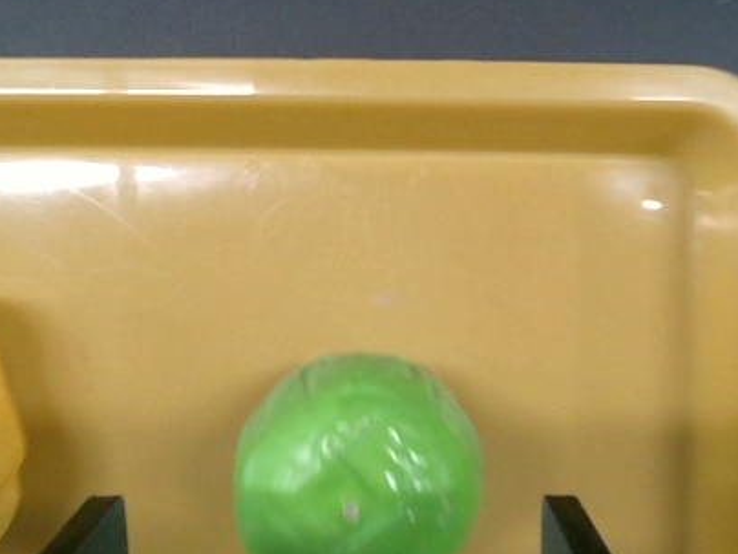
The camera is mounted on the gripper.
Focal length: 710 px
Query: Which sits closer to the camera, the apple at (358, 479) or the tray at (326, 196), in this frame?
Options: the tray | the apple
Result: the apple
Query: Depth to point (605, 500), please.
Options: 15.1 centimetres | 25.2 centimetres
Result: 25.2 centimetres
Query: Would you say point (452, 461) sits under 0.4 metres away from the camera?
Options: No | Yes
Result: Yes
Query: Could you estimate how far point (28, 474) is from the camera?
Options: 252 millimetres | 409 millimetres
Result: 252 millimetres
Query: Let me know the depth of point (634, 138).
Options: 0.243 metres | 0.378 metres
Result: 0.243 metres
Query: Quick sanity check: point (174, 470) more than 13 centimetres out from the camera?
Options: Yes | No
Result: Yes
